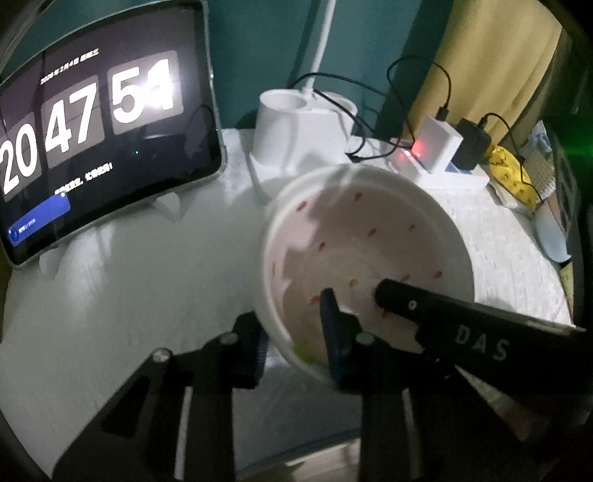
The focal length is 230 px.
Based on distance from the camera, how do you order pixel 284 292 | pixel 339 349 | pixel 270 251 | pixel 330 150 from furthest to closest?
1. pixel 330 150
2. pixel 284 292
3. pixel 270 251
4. pixel 339 349

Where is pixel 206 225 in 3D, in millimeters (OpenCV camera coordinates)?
(-68, -11, 165)

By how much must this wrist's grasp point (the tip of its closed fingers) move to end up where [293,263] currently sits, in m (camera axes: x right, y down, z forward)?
(-0.001, -0.021, 0.003)

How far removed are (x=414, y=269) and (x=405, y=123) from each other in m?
0.242

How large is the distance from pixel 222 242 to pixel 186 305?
53 millimetres

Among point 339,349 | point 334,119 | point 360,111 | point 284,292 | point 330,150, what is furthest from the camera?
point 360,111

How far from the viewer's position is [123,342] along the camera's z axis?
104mm

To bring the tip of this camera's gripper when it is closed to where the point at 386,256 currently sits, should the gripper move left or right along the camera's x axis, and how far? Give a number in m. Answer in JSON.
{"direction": "right", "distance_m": 0.063}

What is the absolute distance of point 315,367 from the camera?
0.077 metres

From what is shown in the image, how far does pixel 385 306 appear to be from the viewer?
12.8 cm

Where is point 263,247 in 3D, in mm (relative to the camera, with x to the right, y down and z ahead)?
(-14, 3, 98)

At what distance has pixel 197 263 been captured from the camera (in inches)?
5.79

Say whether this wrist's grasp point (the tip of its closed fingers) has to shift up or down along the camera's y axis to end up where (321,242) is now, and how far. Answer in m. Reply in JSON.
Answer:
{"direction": "up", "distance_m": 0.033}

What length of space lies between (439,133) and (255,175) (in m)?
0.198

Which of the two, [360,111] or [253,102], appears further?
[360,111]

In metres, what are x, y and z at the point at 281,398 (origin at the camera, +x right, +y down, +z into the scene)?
(-0.008, 0.092, 0.107)

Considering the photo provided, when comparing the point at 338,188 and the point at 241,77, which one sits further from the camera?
the point at 241,77

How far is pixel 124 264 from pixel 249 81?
200 millimetres

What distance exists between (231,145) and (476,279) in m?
0.293

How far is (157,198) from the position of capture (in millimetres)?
155

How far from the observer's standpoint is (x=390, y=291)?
0.126 metres

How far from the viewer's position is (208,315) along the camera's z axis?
0.129 metres

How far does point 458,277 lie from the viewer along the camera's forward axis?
10.6cm

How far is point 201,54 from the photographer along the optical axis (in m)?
0.126

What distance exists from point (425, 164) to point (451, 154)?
3.6 centimetres

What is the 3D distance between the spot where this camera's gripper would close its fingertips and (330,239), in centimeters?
4.6

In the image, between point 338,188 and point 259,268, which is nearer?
point 259,268
